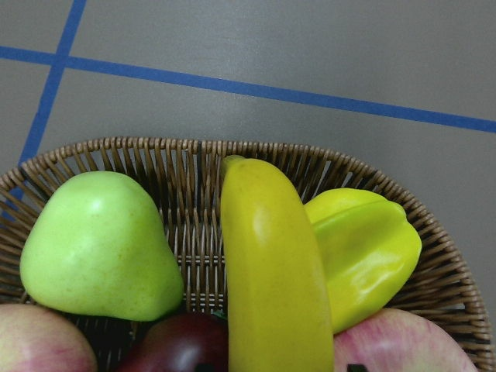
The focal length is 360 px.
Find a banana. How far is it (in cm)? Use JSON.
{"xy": [277, 301], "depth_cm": 12.7}
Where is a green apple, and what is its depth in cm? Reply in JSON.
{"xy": [97, 257], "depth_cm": 16.6}
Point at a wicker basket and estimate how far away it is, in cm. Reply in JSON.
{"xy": [176, 170], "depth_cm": 22.0}
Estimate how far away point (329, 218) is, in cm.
17.3
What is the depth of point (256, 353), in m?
0.126
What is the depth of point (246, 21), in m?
0.286
